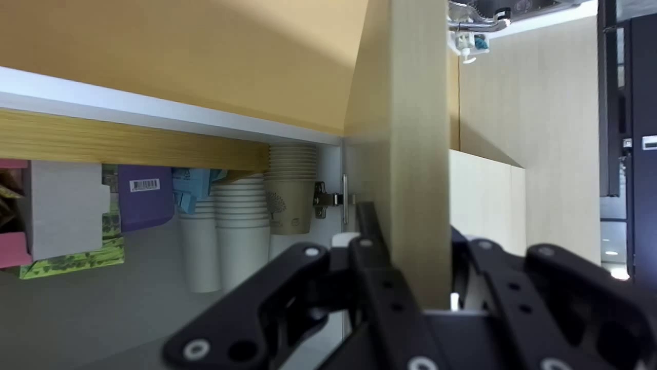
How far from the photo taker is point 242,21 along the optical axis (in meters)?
0.754

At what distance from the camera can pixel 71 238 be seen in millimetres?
314

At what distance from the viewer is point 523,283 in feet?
0.325

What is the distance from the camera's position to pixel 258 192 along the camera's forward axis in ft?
1.714

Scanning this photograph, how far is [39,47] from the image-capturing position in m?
0.485

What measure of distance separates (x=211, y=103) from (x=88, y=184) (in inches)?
16.11

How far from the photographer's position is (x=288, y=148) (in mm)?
470

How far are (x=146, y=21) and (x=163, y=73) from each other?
80 mm

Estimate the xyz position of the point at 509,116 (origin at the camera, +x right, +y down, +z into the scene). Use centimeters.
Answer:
(91.8, -35.9, 193.2)

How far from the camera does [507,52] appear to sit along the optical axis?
6.301 feet

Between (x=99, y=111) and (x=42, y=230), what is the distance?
112 mm

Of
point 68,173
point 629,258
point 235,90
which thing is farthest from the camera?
point 629,258

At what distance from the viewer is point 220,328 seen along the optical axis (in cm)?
8.7

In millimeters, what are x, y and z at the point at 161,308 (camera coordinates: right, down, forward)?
(-261, 188, 583)

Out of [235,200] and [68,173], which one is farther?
[235,200]

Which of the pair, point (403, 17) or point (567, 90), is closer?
point (403, 17)

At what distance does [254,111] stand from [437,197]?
710mm

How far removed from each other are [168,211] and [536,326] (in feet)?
1.434

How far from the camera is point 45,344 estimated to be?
462 mm

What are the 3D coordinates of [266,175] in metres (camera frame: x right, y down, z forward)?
(-0.083, -0.015, 0.484)

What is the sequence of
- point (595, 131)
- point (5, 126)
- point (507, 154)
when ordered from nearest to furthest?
point (5, 126) → point (595, 131) → point (507, 154)

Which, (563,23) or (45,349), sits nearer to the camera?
(45,349)

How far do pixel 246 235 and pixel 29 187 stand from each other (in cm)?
27.4
